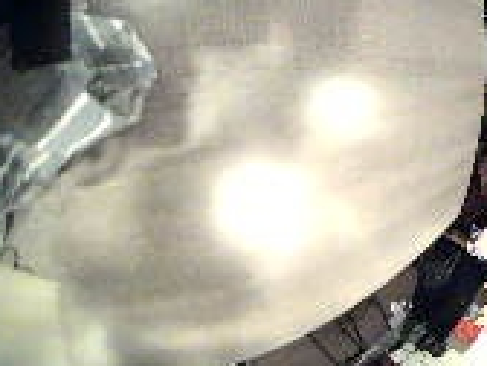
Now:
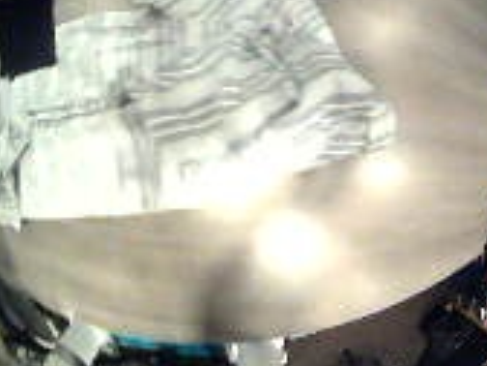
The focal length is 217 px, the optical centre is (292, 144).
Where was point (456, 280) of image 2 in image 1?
hidden
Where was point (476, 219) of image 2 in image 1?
[446, 178]
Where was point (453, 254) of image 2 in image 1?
[415, 235]
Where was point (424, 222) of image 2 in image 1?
[347, 216]
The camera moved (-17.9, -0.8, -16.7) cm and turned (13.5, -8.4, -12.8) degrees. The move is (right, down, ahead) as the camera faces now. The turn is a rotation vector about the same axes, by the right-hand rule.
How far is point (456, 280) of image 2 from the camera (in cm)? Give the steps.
Match in image 1: hidden, so can't triangulate
Depth by eye ≈ 135.4 cm
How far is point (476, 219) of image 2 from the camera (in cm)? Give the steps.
Match in image 1: (446, 178)
Lens distortion: too large to triangulate
Depth by eye ≈ 38.4 cm
